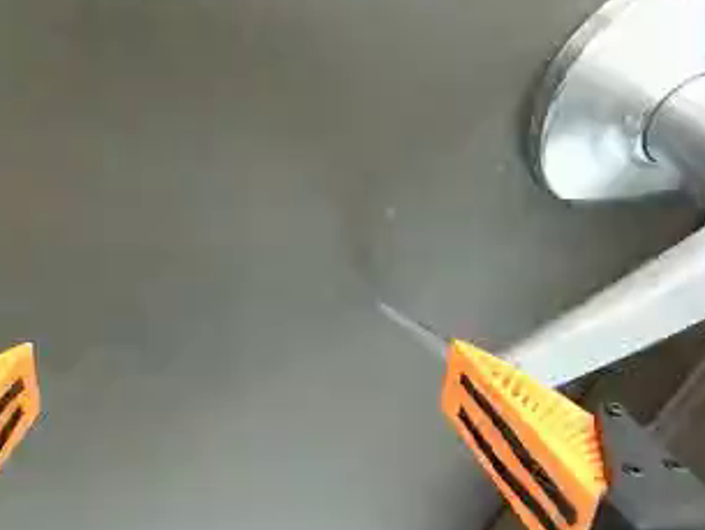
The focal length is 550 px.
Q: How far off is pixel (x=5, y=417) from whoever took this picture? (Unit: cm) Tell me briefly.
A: From the viewpoint of this photo, pixel (x=5, y=417) is 15.0cm away.
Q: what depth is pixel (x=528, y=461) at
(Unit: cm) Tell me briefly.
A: Relative to the camera, pixel (x=528, y=461) sits at a depth of 15.4cm.
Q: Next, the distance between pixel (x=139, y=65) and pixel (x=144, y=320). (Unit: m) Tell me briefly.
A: The Euclidean distance from pixel (x=139, y=65) to pixel (x=144, y=320) measures 0.100m.
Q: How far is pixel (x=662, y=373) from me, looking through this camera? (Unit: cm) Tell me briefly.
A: In camera coordinates, pixel (x=662, y=373) has a depth of 29.5cm.
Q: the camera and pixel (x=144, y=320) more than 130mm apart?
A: yep
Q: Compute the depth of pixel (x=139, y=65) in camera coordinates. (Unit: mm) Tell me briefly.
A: From the lens, pixel (x=139, y=65) is about 148mm away.
